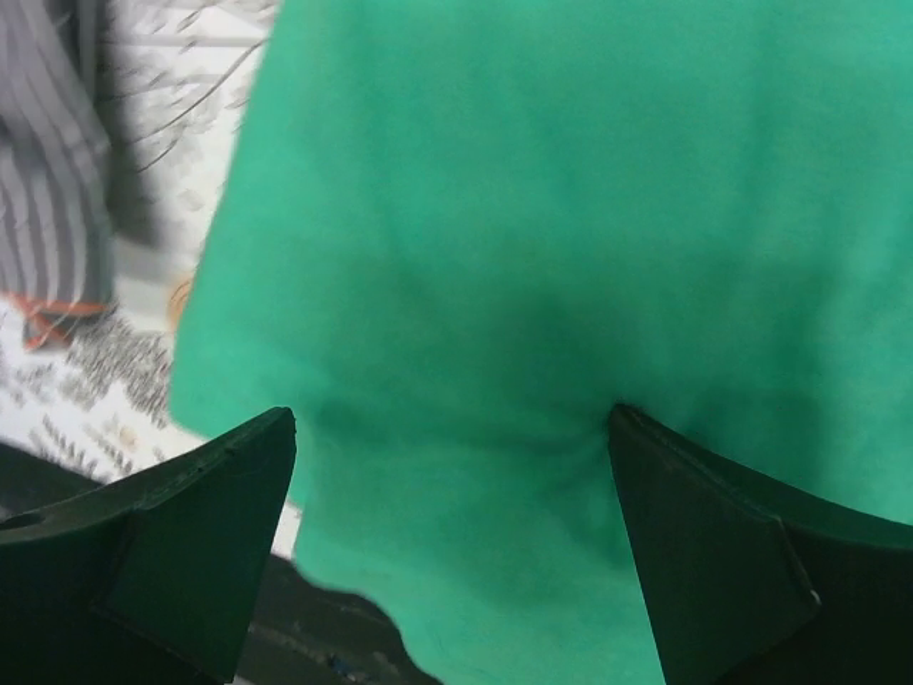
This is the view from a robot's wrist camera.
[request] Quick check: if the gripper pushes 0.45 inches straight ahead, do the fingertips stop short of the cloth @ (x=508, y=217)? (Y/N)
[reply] Y
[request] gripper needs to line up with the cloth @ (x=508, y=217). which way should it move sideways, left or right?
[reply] right
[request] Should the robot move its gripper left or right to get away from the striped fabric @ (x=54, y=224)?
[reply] right
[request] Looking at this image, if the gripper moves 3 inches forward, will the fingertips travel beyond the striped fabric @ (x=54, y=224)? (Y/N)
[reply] Y
